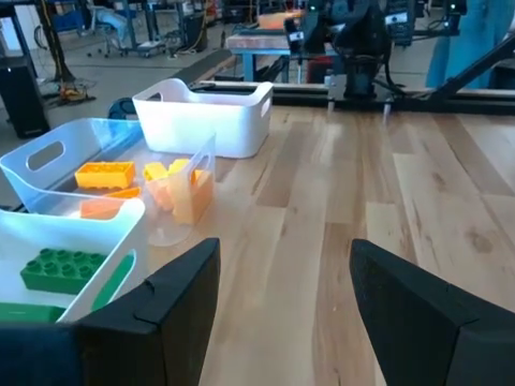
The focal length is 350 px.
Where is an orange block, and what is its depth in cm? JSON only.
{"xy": [99, 175], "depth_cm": 43.4}
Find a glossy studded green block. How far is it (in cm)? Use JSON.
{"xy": [58, 272], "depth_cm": 29.0}
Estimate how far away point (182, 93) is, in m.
0.617
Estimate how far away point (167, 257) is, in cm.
33.8
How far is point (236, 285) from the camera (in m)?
0.306
